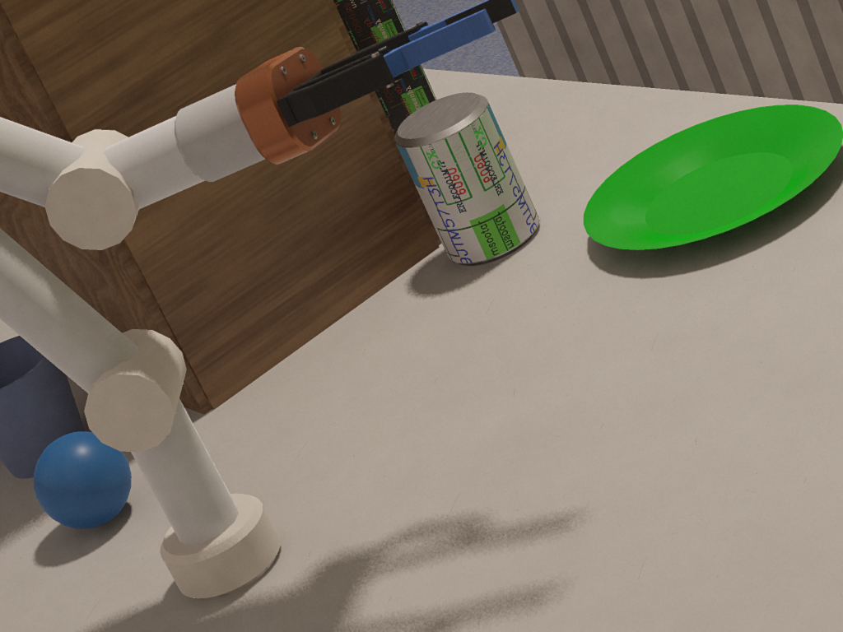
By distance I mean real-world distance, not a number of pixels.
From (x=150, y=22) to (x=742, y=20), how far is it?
2.317 ft

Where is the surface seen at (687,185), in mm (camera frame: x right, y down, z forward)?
(193, -94, 1715)

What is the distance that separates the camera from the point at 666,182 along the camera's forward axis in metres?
1.732

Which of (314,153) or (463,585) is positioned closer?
(463,585)

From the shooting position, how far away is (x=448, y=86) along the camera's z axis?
6.921ft

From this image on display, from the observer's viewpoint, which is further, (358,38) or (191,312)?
(358,38)

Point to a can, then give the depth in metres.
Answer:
(467, 178), 1.716 metres

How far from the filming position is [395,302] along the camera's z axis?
175.7cm

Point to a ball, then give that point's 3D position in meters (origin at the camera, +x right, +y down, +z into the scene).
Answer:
(81, 480), at (-0.229, 0.111, 1.597)

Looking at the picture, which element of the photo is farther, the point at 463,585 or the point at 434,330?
the point at 434,330

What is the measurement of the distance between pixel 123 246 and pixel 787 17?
0.727 m

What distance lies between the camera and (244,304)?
5.659 ft

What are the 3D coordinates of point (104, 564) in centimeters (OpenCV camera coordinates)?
(-21.1, 16.6, 158.4)

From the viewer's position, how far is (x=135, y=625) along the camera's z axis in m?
1.495

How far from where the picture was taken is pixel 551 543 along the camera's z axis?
137.7 cm

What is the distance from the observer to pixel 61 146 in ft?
4.640

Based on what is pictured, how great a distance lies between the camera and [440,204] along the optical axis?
1.732 metres

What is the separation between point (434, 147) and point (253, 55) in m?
0.145

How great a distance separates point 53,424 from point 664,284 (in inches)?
18.25
